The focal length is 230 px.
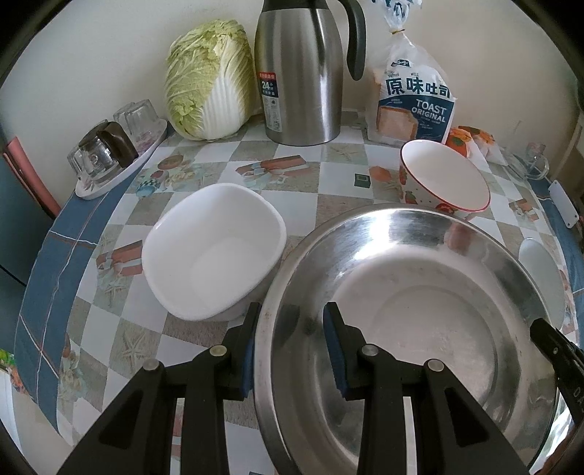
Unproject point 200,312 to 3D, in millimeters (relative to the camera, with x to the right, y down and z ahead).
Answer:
(-56, 38, 128)

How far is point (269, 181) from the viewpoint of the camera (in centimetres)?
27.1

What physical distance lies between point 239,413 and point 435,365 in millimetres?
151

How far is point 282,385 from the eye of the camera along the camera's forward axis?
104mm

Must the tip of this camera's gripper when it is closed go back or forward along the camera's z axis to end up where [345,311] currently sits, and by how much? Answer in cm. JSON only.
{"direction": "forward", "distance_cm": 2.1}

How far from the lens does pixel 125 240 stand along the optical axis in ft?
0.80

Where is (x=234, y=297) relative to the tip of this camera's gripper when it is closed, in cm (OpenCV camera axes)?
(-3.5, -0.7, 0.2)

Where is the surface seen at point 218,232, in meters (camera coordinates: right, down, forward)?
(-0.074, -0.019, 0.218)

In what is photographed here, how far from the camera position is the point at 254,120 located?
0.38 meters

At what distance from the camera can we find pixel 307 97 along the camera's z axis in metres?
0.25

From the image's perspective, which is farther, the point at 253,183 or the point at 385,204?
the point at 253,183

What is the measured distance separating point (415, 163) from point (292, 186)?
0.507 feet

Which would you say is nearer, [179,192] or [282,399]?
[282,399]

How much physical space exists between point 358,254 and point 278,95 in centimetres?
23.9

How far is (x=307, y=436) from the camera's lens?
9.0 cm

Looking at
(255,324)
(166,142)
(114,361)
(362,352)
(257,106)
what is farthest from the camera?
(166,142)

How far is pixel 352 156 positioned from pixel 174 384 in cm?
32.1

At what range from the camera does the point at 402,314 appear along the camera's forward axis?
0.499ft

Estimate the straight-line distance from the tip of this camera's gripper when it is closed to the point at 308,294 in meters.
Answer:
0.02

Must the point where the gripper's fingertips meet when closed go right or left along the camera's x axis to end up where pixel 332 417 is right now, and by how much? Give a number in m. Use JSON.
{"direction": "right", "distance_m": 0.025}

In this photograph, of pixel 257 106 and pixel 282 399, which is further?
pixel 257 106

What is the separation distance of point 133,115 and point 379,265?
1.725 ft

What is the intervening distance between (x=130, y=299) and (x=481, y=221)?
448 mm

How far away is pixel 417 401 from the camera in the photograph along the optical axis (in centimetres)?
6.3

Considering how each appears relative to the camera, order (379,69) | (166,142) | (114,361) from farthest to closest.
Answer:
(166,142)
(379,69)
(114,361)

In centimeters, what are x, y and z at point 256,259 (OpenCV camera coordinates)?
(-3.4, 0.8, 21.4)

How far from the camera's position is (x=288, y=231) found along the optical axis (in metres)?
0.23
